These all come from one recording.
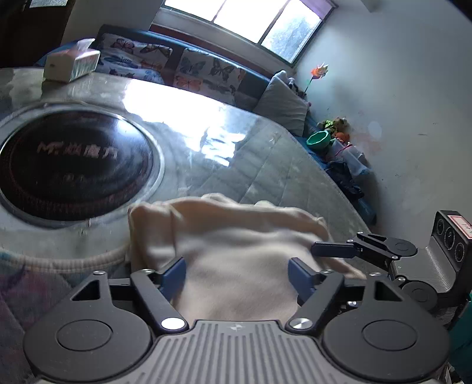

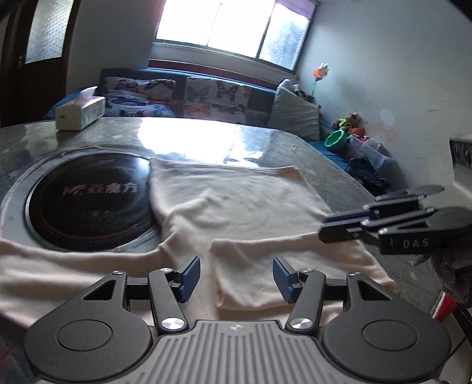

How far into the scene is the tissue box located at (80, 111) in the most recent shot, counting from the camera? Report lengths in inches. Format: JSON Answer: {"result_in": 13.8}
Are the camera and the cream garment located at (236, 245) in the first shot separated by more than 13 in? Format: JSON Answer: {"result": false}
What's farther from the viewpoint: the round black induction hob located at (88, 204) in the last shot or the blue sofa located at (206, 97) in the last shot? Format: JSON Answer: {"result": "blue sofa"}
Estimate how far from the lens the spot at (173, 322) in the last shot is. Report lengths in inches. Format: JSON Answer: {"result_in": 2.4}
